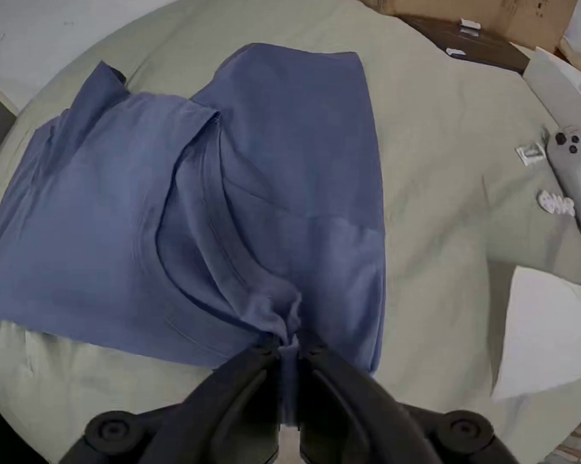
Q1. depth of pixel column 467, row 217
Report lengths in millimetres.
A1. Roughly 139 millimetres.

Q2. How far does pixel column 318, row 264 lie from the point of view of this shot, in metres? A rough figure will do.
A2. Roughly 0.13 metres.

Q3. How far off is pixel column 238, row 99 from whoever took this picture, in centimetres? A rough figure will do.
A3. Roughly 17 centimetres.

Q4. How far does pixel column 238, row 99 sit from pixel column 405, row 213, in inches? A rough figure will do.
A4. Roughly 6 inches.

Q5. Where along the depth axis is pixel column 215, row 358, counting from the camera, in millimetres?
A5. Roughly 123 millimetres.

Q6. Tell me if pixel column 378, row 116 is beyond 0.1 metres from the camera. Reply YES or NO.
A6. YES.

